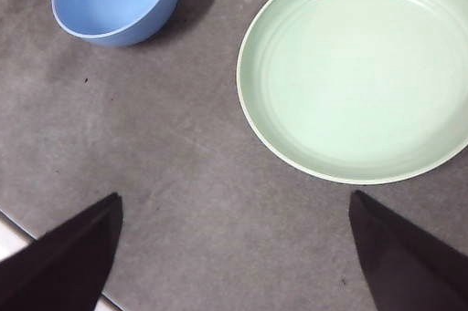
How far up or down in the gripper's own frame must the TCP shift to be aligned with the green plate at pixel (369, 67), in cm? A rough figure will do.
It's 2 cm down.
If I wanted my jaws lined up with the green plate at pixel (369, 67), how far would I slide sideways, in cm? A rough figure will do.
I'd say 11 cm right.
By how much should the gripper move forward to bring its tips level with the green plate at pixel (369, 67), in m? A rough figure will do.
Around 0.23 m to go.
